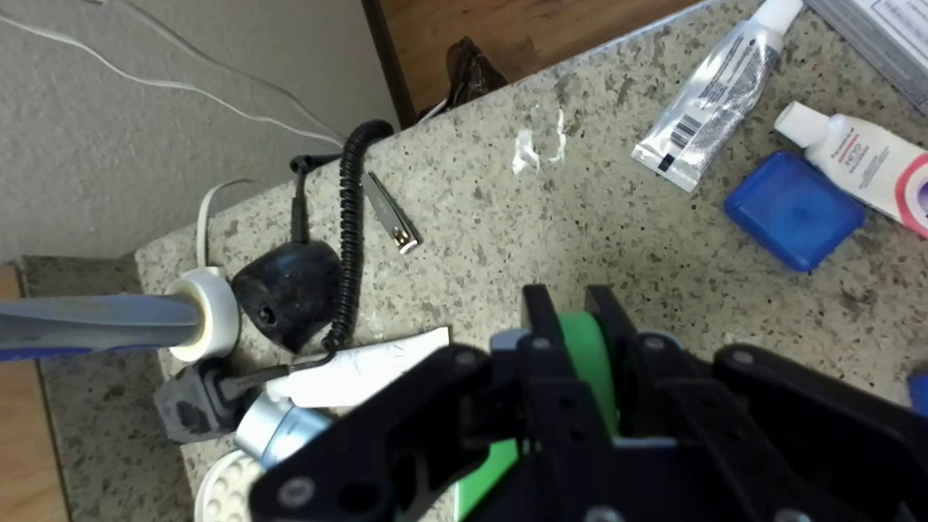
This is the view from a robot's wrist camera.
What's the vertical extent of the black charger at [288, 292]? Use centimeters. 4.1
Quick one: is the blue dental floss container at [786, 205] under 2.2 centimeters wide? no
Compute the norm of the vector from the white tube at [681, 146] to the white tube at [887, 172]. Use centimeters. 9.3
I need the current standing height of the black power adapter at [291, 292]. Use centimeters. 4.0
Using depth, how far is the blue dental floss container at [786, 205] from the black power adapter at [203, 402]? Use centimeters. 33.7
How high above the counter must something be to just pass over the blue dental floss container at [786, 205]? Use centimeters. 1.7
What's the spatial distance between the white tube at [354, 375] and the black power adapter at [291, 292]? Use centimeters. 6.1
